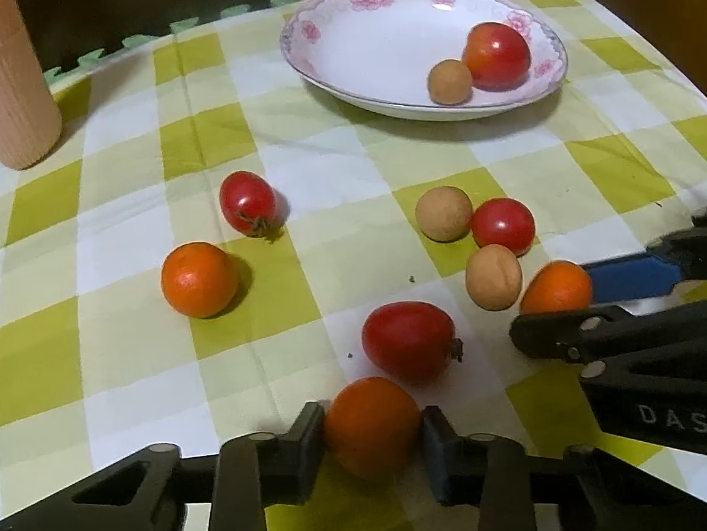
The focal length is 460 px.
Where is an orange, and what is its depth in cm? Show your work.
Pixel: (374, 419)
Endpoints: (349, 471), (395, 383)
Apparent span = √((395 − 349)² + (471 − 383)²) = 99 px
Actual span ≈ 3.2 cm
Depth = focal length × actual span / apparent span = 460 × 3.2 / 99 = 14.9 cm
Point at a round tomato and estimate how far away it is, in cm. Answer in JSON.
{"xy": [504, 222], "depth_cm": 19.5}
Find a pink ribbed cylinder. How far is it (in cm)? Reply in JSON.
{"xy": [8, 91], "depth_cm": 19.1}
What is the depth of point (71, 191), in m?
0.23
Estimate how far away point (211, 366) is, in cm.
18.1
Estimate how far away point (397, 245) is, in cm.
21.4
